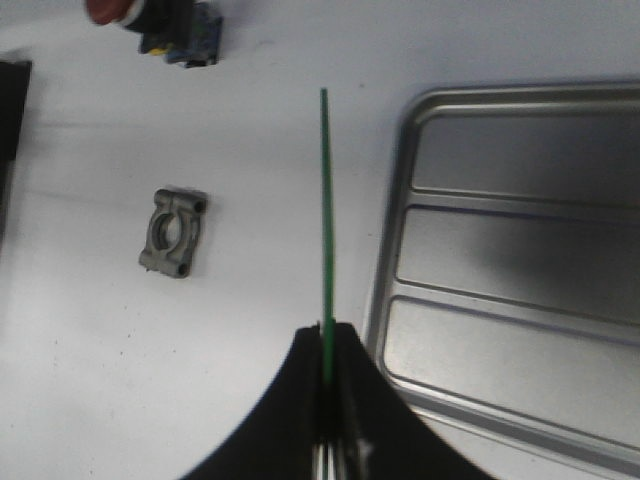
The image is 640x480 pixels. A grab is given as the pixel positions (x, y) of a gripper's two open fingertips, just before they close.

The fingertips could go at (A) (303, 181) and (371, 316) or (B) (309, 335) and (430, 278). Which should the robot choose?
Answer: A

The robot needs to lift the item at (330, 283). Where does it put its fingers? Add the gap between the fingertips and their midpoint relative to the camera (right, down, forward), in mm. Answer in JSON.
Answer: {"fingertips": [[296, 231], [398, 171]], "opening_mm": 65, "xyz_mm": [14, -13, 247]}

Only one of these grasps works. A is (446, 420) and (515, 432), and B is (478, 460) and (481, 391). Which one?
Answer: B

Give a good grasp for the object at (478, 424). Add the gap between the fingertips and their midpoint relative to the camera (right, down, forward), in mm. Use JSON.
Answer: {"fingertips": [[478, 473], [480, 379]], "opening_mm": 38, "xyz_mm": [68, 83, 208]}

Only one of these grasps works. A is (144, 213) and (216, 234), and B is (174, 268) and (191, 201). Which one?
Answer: A

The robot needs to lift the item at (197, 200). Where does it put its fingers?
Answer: [[137, 216], [219, 255]]

